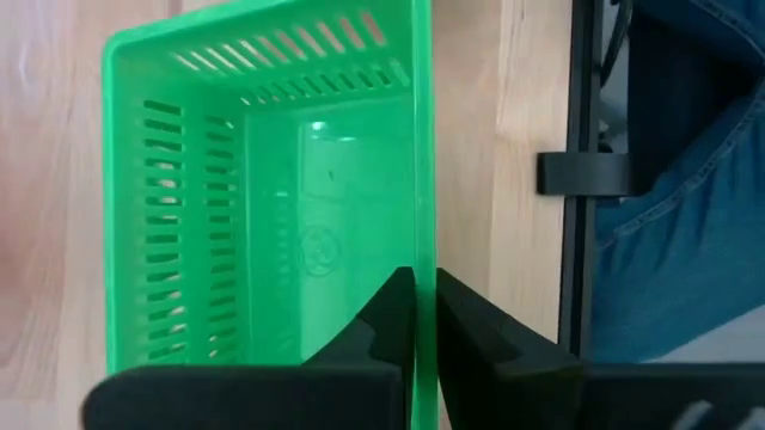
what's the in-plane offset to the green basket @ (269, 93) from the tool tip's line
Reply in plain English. Translate 0.061 m left and 0.049 m up.
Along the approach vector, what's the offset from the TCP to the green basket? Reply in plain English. That'd be 0.081 m.
